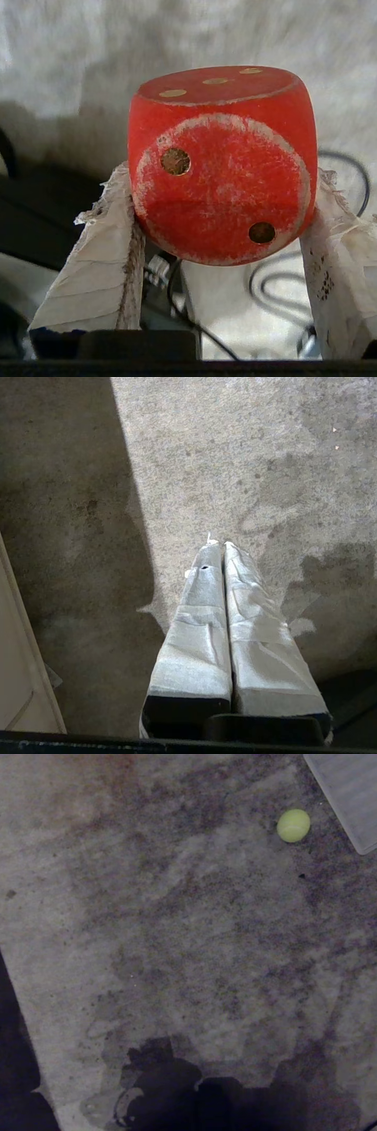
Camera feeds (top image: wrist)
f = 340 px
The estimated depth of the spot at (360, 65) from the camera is 40.2cm.
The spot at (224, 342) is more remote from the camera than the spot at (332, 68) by 40.9cm.
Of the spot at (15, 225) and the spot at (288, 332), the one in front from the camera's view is the spot at (15, 225).
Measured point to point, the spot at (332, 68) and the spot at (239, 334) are 62.6cm apart.
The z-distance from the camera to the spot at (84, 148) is 49.5cm.
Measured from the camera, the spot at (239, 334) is 79.2cm away.
